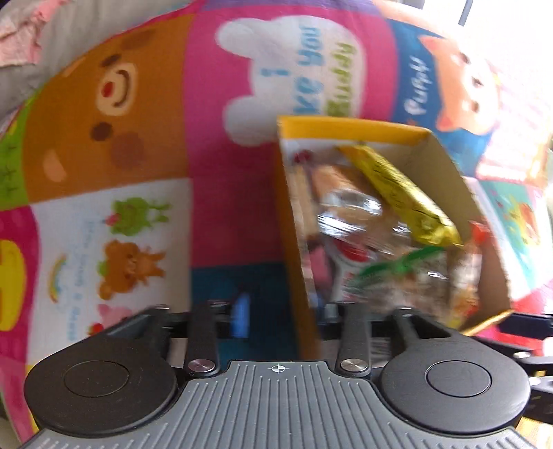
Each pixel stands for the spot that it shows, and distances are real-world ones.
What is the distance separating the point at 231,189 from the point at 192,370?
0.645 feet

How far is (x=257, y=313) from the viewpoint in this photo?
187 millimetres

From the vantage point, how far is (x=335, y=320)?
0.276 feet

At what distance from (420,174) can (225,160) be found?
0.182 m

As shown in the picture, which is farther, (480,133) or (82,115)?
(480,133)

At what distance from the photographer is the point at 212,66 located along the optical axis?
179 millimetres

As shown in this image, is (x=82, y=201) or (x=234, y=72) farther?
(x=82, y=201)

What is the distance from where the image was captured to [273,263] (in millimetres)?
209

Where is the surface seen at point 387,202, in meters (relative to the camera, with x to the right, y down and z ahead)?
(0.073, -0.017, 0.160)

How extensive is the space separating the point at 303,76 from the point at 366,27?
0.291 feet

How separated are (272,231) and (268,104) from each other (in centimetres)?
10.9

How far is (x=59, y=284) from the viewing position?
17.7cm

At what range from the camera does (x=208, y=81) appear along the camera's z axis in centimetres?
18.3

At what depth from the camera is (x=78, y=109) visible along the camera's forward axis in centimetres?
16.7

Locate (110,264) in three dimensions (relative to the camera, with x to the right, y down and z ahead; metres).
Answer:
(-0.147, 0.032, 0.194)

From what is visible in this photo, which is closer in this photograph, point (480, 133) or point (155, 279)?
point (155, 279)

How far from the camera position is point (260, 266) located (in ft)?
0.678
